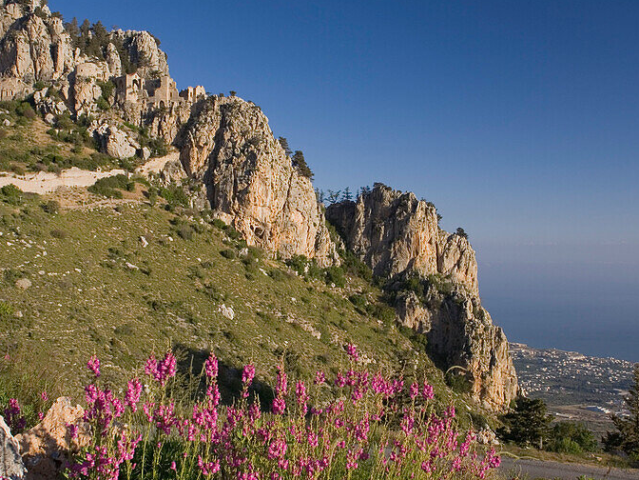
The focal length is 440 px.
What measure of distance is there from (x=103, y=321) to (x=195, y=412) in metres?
21.0

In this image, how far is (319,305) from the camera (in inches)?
1524

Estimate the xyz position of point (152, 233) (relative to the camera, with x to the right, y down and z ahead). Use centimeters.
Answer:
(-1246, -37, 3363)

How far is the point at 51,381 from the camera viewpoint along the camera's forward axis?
648cm

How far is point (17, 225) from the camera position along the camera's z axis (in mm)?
26461

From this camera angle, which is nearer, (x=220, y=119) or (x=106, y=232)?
(x=106, y=232)

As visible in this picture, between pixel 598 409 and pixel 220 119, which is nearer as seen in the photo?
pixel 220 119

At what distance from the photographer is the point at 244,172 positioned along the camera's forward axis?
4397 cm

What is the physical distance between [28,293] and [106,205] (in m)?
14.5

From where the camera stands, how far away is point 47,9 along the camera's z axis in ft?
179

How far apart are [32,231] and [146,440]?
28010mm

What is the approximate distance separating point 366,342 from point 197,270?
15006 millimetres

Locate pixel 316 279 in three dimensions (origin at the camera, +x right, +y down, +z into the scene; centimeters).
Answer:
(-28, 400, 4375)

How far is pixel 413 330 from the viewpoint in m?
45.0

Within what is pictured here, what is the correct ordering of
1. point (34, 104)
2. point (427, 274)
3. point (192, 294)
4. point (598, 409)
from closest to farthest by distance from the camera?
point (192, 294)
point (34, 104)
point (427, 274)
point (598, 409)

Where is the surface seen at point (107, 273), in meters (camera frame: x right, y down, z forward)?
(-12.34, 2.04, 26.19)

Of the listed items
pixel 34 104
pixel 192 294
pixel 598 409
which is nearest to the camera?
pixel 192 294

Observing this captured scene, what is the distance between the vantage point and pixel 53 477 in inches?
138

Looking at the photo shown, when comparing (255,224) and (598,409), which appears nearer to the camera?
(255,224)

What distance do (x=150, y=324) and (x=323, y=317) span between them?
52.5ft

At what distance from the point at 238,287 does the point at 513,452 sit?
22468 millimetres

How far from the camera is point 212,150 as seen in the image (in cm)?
4636

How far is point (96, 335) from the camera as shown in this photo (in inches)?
788
